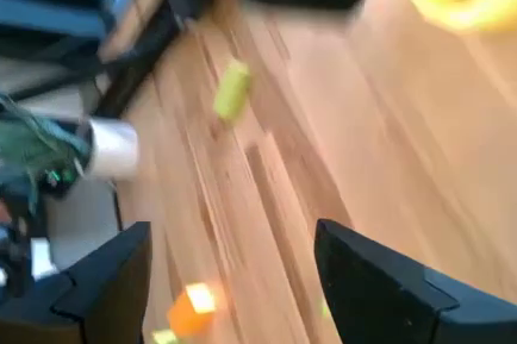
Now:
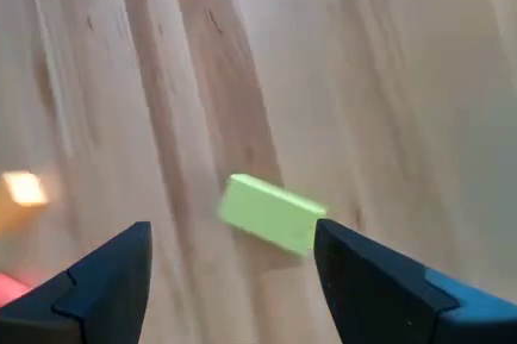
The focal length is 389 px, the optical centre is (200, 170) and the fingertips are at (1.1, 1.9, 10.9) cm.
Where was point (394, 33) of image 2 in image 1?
[437, 150]
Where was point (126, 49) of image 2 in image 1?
[252, 191]
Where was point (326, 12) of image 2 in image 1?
[381, 142]
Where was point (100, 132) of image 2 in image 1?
[245, 255]
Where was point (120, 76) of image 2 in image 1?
[251, 211]
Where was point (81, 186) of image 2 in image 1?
[237, 296]
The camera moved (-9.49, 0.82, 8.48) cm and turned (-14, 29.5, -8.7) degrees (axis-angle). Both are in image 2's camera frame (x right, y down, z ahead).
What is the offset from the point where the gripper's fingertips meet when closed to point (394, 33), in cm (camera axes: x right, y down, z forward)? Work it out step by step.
Same point in image 1: (437, 150)
Lens distortion: small
With the camera's turn undone = (437, 150) rotated by (14, -29.5, 8.7) degrees = (223, 79)
Parallax in x = 223 - 394 = -171 px
Pixels from centre = 223 - 200 = 23 px
Depth = (focal length × move right - pixels from centre × move ahead) / parallax = (389 × (-9.49) - 23 × 8.48) / (-171) = (-3691.61 - 195.04) / (-171) = -3886.65 / (-171) = 22.7 cm
Right of the camera ≈ 11.5 cm
Down from the camera ≈ -8.1 cm
Offset = (right, down, depth) - fingertips = (11.5, -8.1, 22.7) - (1.1, 1.9, 10.9) = (10.4, -10.0, 11.8) cm
Between the fingers? no
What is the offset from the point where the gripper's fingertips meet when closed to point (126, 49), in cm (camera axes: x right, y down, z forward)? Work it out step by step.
Same point in image 1: (252, 191)
Lens distortion: small
With the camera's turn undone = (252, 191) rotated by (14, -29.5, 8.7) degrees = (46, 83)
Parallax in x = 46 - 126 = -80 px
Pixels from centre = 46 - 200 = -154 px
Depth = (focal length × move right - pixels from centre × move ahead) / parallax = (389 × (-9.49) - (-154) × 8.48) / (-80) = (-3691.61 - (-1305.92)) / (-80) = -2385.69 / (-80) = 29.8 cm
Right of the camera = (x - centre x) × depth / focal length = (126 - 200) × 29.8 / 389 = -5.7 cm
Down from the camera = (y - centre y) × depth / focal length = (49 - 170) × 29.8 / 389 = -9.3 cm
Offset = (right, down, depth) - fingertips = (-5.7, -9.3, 29.8) - (1.1, 1.9, 10.9) = (-6.8, -11.2, 18.9) cm
Between the fingers? no
